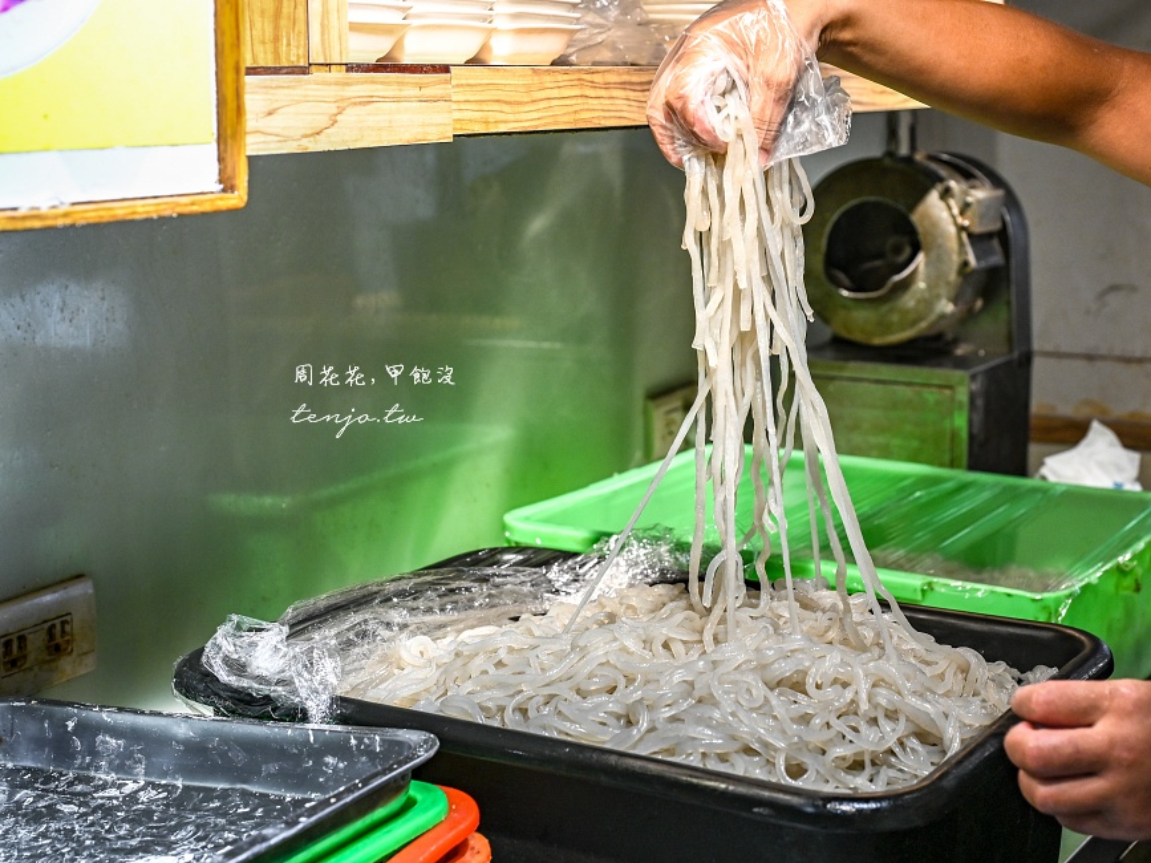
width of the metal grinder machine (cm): 22
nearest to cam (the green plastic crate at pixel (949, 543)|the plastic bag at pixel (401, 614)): plastic bag
